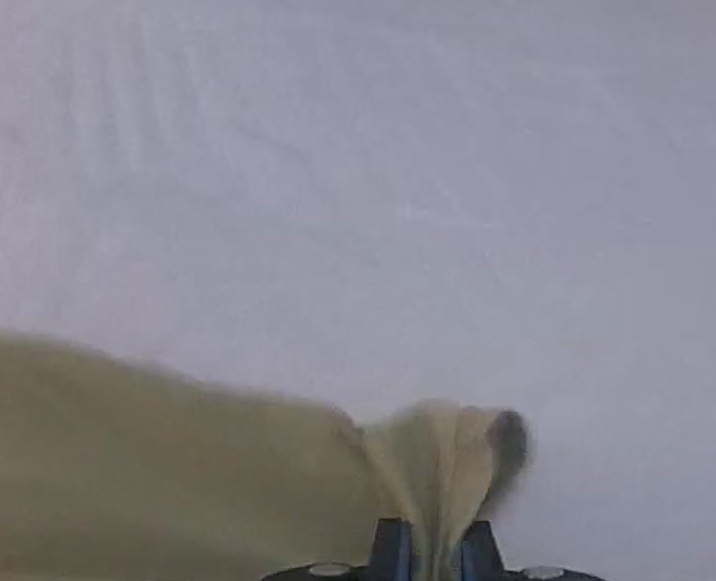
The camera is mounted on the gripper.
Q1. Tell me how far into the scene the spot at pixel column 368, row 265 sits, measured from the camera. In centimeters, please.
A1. Its depth is about 25.0 cm.

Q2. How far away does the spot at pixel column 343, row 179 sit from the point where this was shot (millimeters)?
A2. Roughly 280 mm.

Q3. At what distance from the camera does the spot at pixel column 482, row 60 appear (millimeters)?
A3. Roughly 342 mm.

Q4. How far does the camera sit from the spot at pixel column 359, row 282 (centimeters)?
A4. Around 24.4 cm.

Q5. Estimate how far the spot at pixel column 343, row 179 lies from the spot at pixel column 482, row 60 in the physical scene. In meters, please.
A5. ~0.112 m

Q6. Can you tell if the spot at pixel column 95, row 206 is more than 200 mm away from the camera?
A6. yes

